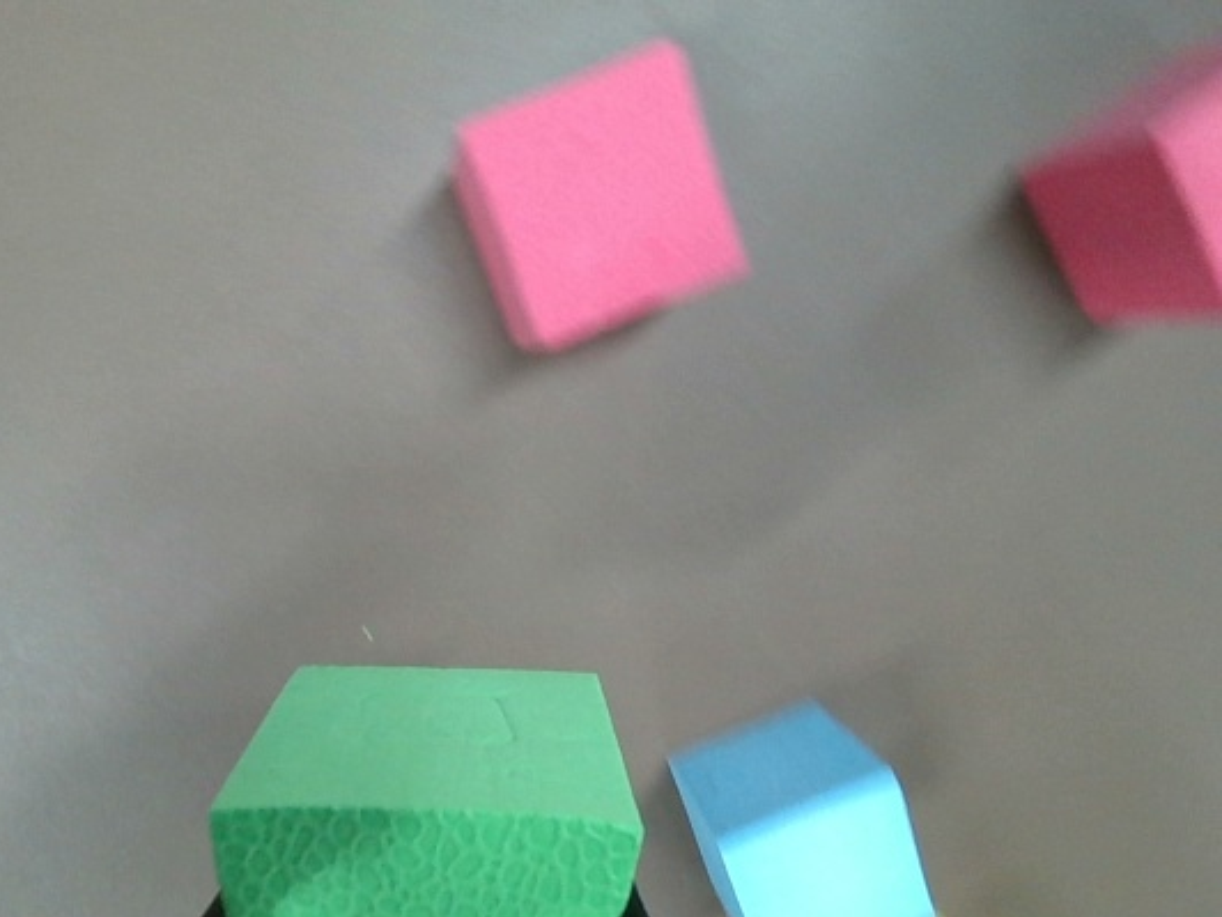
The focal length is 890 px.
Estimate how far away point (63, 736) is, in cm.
31.7
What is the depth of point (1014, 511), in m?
0.327
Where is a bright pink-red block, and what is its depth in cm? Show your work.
Pixel: (1126, 196)
Edge pixels: (1123, 102), (1123, 322)
Size in pixels = 322 - 102 = 220 px
Real size ~ 6.8 cm
Distance = focal length * real size / size in pixels = 890 * 6.8 / 220 = 27.5 cm
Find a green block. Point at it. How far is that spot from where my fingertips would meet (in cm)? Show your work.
Where the fingertips would meet: pixel (433, 879), depth ~ 16.4 cm
Green block: pixel (428, 828), depth ~ 11.9 cm
Forward = object depth - fingertip depth = 11.9 - 16.4 = -4.5 cm
Right of the fingertips ~ 0.2 cm
Down from the fingertips ~ -2.3 cm
Distance = sqrt(forward**2 + right**2 + down**2) = sqrt((-4.5)**2 + 0.2**2 + (-2.3)**2) = 5.1 cm
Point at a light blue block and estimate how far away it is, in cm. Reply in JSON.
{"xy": [795, 810], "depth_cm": 28.4}
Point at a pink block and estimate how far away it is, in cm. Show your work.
Pixel: (591, 196)
Edge pixels: (554, 85), (645, 314)
Size in pixels = sqrt((645 - 554)**2 + (314 - 85)**2) = 246 px
Real size ~ 6.3 cm
Distance = focal length * real size / size in pixels = 890 * 6.3 / 246 = 22.8 cm
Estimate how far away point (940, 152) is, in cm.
29.5
